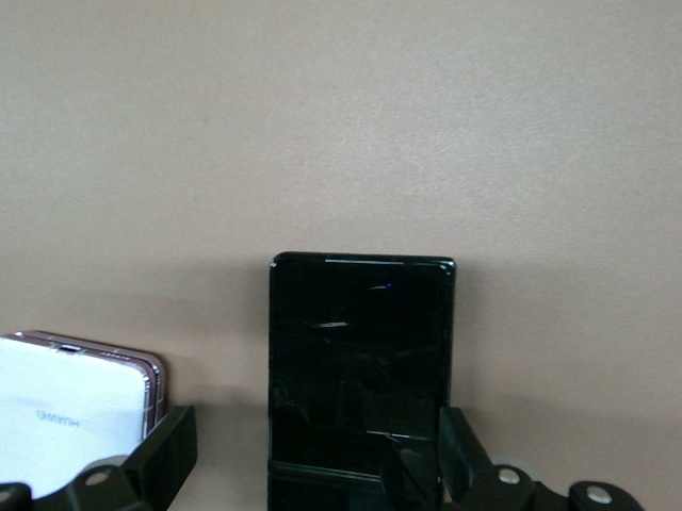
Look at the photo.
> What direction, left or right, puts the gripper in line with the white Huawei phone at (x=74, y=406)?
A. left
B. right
A
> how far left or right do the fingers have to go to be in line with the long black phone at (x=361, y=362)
Right 17 mm.
